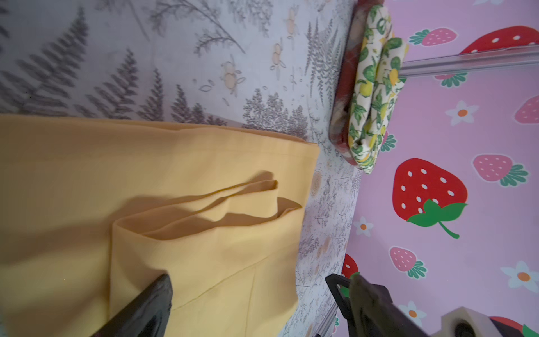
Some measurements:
Relative to where the gripper currently aims, the plaid skirt seen at column 342, row 96 lies 5.0 inches right and 2.4 inches up.
Along the gripper's pointing direction, the plaid skirt seen at column 342, row 96 lies ahead of the fingertips by 9.7 inches.
The lemon skirt seen at column 373, row 96 lies ahead of the gripper tips, along the gripper axis, by 8.9 inches.
The left/right displacement of the lemon skirt seen at column 373, row 96 relative to the tool tip is 6.4 inches right.
Relative to where the jaws point in the wrist view, the lemon skirt seen at column 373, row 96 is 2.5 inches up.
